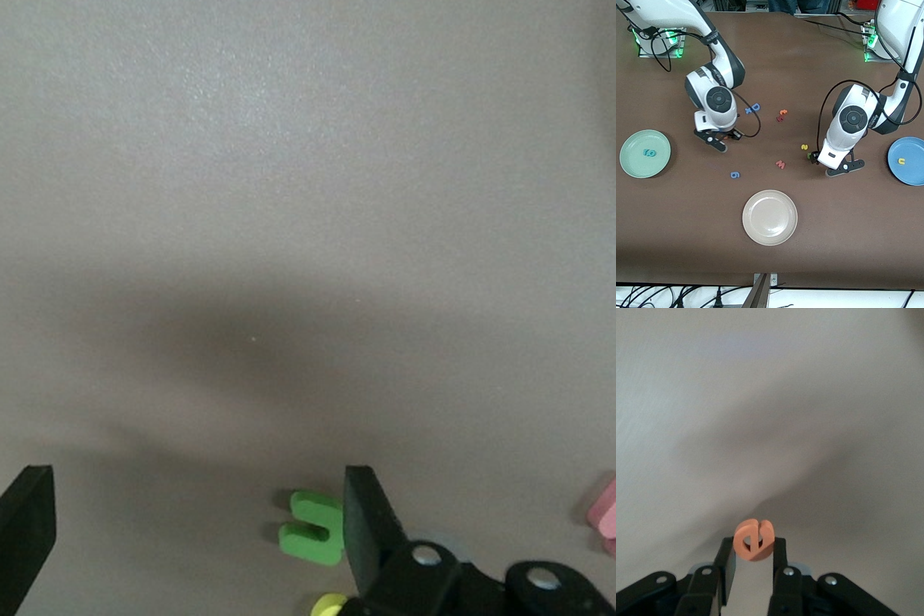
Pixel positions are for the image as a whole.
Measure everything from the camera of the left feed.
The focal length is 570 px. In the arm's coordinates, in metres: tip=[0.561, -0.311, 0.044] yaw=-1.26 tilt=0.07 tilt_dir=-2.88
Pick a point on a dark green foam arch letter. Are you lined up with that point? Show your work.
Dark green foam arch letter: pixel (312, 529)
Where the gripper would land: (207, 412)
Gap right in the picture ≈ 0.039 m
Gap up in the picture ≈ -0.048 m
Picture right, in the arm's axes = (cos(yaw), sin(yaw)) = (cos(-1.26), sin(-1.26)) = (0.306, -0.952)
Picture up, in the arm's axes = (-sin(yaw), cos(yaw)) = (0.952, 0.306)
Move = gap right × picture right + gap up × picture up = 0.039 × (0.306, -0.952) + (-0.048) × (0.952, 0.306) = (-0.034, -0.052) m
New position = tip + move = (0.561, -0.311) + (-0.034, -0.052) = (0.527, -0.363) m
Length of the move = √((-0.034)² + (-0.052)²) = 0.062 m
Lined up (within 0.02 m)? 0.062 ≥ 0.02, so no
